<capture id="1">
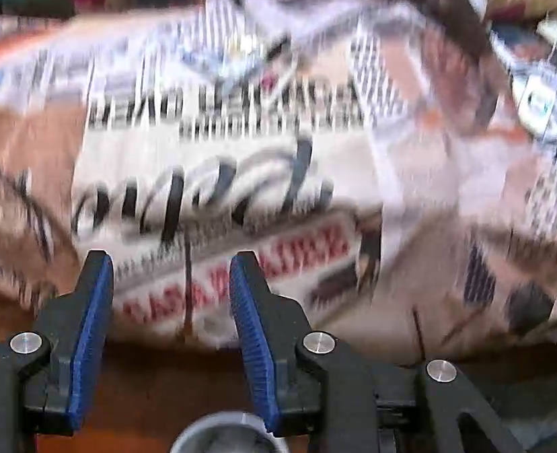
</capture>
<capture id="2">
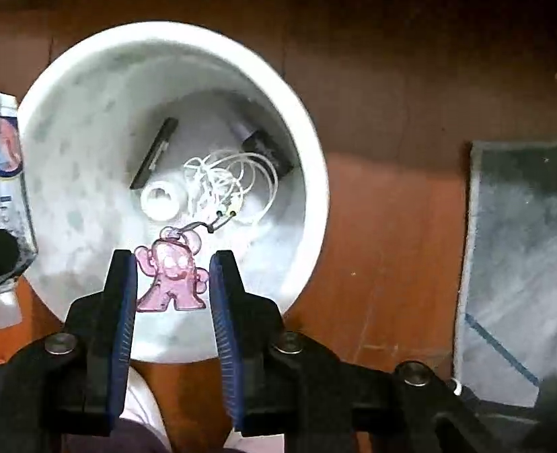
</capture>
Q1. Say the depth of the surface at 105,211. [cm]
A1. Around 31.4 cm

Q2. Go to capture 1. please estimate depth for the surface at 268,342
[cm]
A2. Around 9.2 cm

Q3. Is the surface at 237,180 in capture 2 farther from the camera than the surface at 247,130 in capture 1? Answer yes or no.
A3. No

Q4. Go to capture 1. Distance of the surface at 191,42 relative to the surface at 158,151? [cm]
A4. Around 17.3 cm

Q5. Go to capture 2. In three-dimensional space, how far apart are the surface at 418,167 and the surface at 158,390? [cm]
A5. Around 35.4 cm

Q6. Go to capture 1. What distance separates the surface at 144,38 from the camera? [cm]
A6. Around 51.0 cm

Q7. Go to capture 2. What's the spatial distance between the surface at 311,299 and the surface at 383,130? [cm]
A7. Around 16.9 cm

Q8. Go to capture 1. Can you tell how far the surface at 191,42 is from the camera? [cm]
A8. Around 49.9 cm

